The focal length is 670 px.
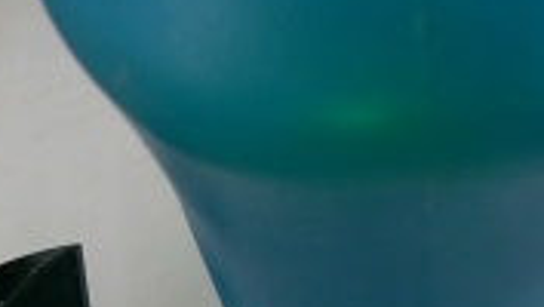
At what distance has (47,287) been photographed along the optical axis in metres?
0.09

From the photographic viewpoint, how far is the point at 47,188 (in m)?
0.25

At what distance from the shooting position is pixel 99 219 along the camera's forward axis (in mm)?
239

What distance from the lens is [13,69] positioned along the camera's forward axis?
0.30 meters

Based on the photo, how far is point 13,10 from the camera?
33.4cm

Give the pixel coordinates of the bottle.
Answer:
[407,210]

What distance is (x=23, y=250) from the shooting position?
0.777 ft
